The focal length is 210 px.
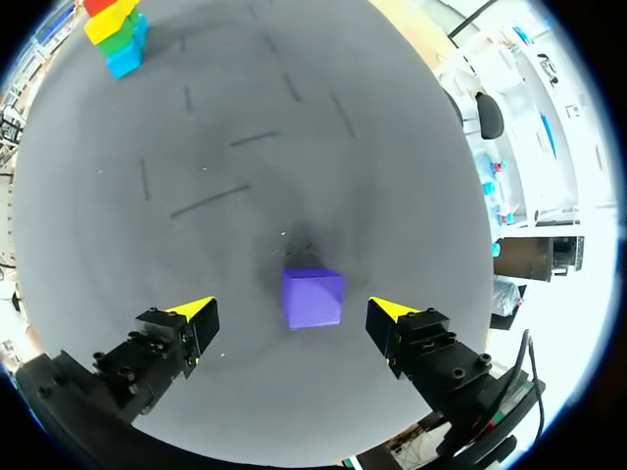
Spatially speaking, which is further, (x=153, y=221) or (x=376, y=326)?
(x=153, y=221)

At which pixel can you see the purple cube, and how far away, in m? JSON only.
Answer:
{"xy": [313, 297], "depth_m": 0.107}

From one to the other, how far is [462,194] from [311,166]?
0.17 meters

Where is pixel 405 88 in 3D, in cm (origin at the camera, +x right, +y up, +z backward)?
(11.2, 14.9, -16.2)

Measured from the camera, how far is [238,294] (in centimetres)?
13.1

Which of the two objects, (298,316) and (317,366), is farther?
(317,366)

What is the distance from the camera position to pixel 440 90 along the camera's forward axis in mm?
174

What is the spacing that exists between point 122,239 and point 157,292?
1.92 inches

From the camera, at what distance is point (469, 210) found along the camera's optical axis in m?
0.17

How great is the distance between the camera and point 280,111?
0.14m

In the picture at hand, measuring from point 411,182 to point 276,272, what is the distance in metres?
0.13

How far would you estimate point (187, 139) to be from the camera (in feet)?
0.41

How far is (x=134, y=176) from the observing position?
117mm

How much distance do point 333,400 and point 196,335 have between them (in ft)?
0.51

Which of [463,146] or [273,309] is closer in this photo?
[273,309]

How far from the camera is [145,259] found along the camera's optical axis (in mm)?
118

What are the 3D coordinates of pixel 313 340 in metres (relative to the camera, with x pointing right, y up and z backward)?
(0.010, -0.085, -0.140)

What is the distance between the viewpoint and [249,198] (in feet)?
0.44
